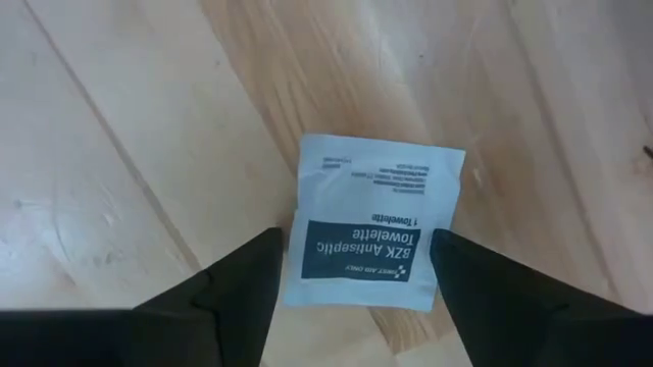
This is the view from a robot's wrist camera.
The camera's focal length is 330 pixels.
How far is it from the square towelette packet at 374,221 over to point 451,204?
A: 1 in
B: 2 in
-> A
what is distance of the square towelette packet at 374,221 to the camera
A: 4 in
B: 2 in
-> A
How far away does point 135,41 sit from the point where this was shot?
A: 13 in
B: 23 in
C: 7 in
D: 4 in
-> D
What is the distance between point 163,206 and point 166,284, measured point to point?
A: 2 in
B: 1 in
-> B
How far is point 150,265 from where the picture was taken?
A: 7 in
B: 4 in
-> B
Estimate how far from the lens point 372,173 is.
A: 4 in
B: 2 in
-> A
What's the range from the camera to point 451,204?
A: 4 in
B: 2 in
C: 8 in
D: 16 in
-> A
